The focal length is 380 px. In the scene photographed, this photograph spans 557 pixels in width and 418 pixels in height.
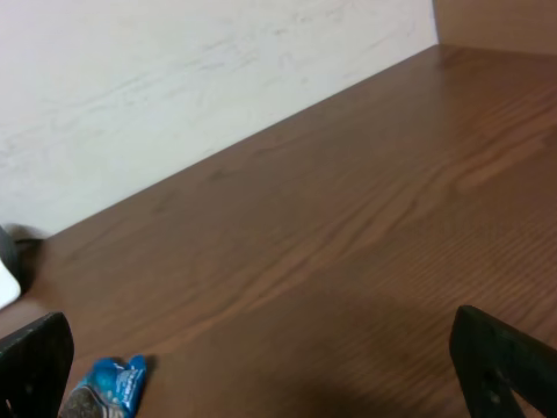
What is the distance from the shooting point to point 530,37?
20.61 inches

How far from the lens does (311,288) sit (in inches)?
12.42

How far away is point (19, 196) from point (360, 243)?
0.493 metres

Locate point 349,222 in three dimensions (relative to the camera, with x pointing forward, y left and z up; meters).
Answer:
(0.367, -0.068, -0.013)

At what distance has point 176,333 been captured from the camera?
0.321 m

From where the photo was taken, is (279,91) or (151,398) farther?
(279,91)

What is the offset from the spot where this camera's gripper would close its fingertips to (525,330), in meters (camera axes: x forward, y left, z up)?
(0.140, -0.154, -0.039)

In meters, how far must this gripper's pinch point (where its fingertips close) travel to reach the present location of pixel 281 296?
0.227

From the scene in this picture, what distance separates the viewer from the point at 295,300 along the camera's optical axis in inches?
12.27

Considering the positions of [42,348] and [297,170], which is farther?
[297,170]

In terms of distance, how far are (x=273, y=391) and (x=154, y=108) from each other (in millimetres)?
438

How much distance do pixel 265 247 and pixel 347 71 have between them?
15.43 inches

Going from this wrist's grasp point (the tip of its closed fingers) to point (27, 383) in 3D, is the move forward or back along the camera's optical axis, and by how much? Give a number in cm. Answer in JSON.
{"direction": "back", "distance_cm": 2.0}

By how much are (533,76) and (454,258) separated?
328mm

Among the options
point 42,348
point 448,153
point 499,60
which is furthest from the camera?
point 499,60

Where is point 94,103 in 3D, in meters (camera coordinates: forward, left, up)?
(0.512, 0.259, 0.148)

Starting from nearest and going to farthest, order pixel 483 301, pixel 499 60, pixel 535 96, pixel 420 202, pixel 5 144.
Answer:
pixel 483 301
pixel 420 202
pixel 535 96
pixel 5 144
pixel 499 60

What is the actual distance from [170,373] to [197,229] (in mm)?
187

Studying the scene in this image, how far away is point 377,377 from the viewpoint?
23.9 centimetres

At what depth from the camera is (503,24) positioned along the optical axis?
1.807ft

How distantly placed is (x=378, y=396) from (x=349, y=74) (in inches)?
21.02

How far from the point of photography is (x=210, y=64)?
0.548m

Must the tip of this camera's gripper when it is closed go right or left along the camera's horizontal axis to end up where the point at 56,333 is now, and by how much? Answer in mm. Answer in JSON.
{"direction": "left", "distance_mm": 46}

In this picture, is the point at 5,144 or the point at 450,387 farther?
the point at 5,144

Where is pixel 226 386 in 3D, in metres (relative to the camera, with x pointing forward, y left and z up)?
(0.267, 0.037, -0.126)

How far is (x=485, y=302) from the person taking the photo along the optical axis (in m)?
0.257

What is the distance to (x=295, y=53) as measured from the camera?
58.8 centimetres
